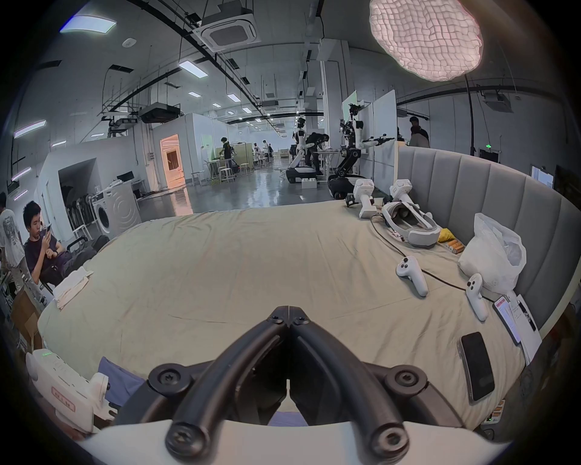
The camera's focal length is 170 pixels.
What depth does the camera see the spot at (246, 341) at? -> About 7 cm
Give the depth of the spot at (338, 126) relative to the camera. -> About 478 cm
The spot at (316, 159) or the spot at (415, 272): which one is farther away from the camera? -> The spot at (316, 159)
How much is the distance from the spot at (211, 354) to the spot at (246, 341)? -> About 29 cm
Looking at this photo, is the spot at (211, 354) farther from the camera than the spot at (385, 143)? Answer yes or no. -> No
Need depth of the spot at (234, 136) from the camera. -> About 617 cm
